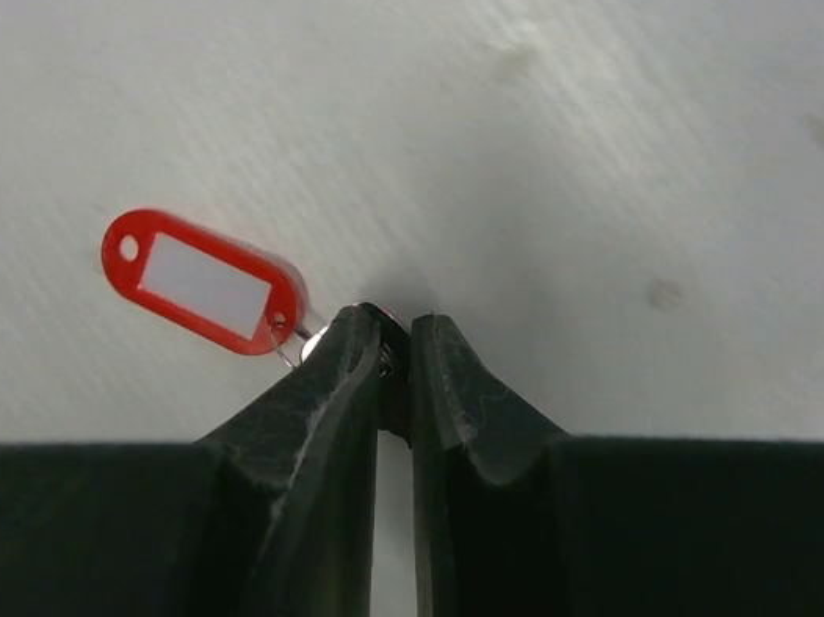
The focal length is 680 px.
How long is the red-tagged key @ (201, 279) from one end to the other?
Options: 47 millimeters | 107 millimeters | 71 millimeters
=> 47 millimeters
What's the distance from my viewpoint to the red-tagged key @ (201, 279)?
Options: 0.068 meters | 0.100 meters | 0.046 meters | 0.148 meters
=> 0.148 meters
